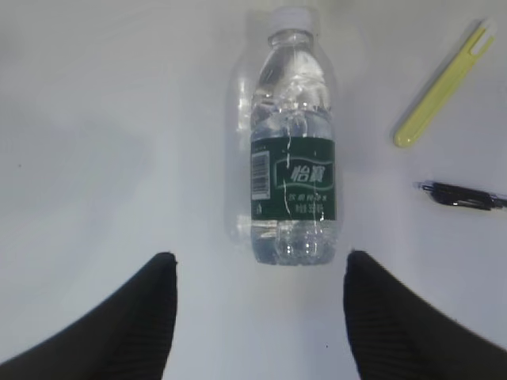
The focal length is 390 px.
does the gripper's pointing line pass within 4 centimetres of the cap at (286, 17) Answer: Nope
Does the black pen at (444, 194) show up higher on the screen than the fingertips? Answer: Yep.
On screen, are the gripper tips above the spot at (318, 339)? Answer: Yep.
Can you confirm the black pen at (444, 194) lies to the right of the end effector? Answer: Yep
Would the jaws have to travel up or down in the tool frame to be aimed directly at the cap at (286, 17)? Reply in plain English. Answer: In the gripper frame, the vertical direction toward the cap at (286, 17) is up.
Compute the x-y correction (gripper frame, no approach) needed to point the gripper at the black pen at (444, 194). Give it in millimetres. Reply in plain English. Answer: To center the black pen at (444, 194) on the tool axis, the gripper moves 146 millimetres to the right and 50 millimetres down.
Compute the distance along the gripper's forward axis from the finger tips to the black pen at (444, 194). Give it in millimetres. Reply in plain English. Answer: Along the gripper's pointing direction, the black pen at (444, 194) lies ahead of the fingertips by 183 millimetres.
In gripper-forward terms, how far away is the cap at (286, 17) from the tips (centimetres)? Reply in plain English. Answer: The forward distance from the fingertips along the tool axis to the cap at (286, 17) is 19.6 centimetres.
